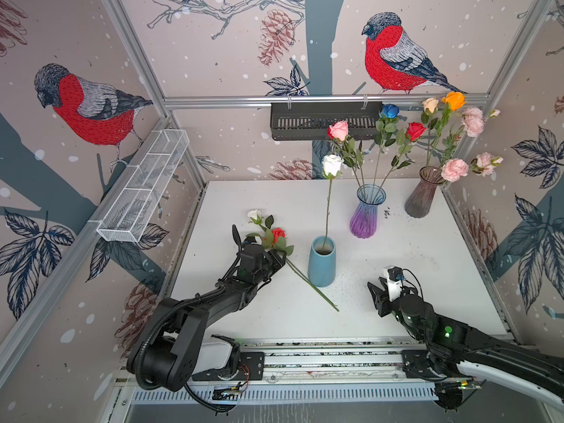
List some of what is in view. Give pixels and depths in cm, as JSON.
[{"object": "cream peach artificial rose", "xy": [430, 104], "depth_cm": 90.1}, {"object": "blue artificial rose", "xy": [387, 123], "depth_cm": 85.4}, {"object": "orange artificial rose", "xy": [455, 100], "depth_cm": 88.5}, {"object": "pink grey glass vase", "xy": [418, 203], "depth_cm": 107.2}, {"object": "blue purple glass vase", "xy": [364, 220], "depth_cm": 109.8}, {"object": "pink artificial rose", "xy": [353, 158], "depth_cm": 86.7}]
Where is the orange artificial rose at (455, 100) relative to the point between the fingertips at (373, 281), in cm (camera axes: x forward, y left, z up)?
7.5, -30.1, 60.2
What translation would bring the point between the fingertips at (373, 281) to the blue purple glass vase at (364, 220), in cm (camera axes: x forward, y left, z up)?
28.7, -3.0, 17.6
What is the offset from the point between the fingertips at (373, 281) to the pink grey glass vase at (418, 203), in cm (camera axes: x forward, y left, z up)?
26.1, -25.2, 24.5
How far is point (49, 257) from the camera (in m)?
0.563
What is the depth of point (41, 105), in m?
0.556
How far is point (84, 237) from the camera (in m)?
0.613
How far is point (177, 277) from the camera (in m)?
0.941
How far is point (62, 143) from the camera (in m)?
0.602
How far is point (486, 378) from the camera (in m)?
0.591
